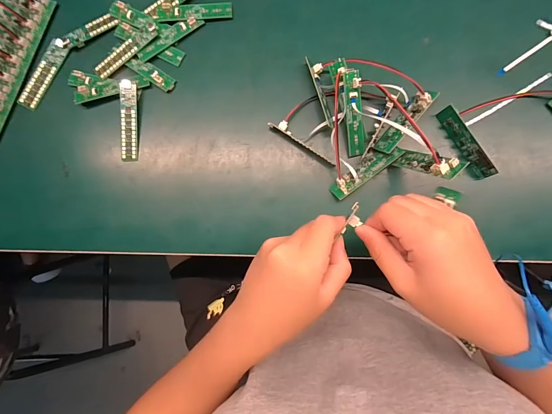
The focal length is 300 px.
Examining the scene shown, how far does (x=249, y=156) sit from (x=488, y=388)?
28.1 centimetres

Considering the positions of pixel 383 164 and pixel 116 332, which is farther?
pixel 116 332

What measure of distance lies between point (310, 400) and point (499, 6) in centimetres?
43.5

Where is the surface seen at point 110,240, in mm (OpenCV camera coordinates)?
(-188, 38, 339)

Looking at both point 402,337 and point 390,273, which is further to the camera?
point 402,337

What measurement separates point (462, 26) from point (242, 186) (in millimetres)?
295

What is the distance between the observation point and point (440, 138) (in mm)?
326

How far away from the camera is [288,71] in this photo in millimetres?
334

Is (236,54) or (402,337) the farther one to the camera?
(236,54)

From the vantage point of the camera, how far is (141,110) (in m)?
0.34

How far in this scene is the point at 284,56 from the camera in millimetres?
334

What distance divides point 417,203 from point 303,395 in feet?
0.55

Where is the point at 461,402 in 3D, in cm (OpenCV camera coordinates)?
(12.3, 13.0, 19.9)

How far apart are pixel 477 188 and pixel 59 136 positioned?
0.47 meters

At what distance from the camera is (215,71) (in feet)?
1.12

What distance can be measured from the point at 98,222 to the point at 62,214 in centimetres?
4.2

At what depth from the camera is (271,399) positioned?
0.22 m

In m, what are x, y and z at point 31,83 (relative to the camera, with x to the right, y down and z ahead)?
(-0.279, -0.141, 0.342)

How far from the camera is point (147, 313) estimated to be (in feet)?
3.48

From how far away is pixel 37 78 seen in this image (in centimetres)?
34.2

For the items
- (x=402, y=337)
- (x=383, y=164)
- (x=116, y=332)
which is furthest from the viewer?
(x=116, y=332)

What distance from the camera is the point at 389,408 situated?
0.21m

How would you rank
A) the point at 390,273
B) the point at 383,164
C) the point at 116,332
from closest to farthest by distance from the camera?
the point at 390,273 → the point at 383,164 → the point at 116,332
